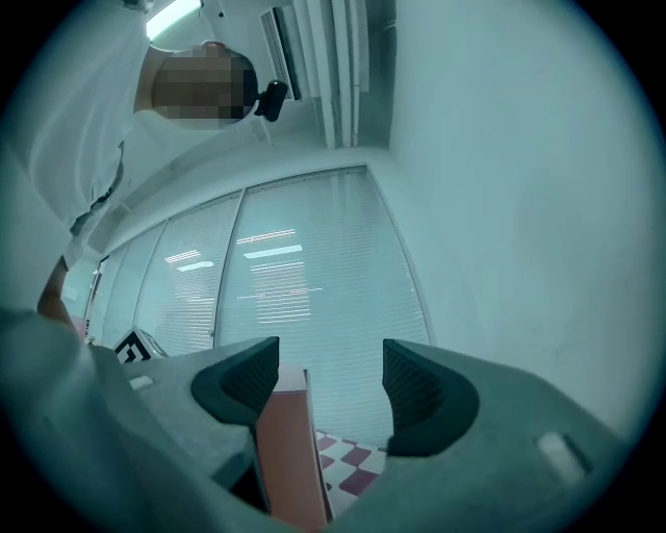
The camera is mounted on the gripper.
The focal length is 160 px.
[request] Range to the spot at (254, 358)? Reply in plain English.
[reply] About 6.2 centimetres from the camera.
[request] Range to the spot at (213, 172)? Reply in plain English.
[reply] About 142.5 centimetres from the camera.
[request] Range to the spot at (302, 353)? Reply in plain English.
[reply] About 64.9 centimetres from the camera.
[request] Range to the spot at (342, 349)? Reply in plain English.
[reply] About 64.3 centimetres from the camera.
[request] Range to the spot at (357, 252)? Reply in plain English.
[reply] About 84.4 centimetres from the camera.
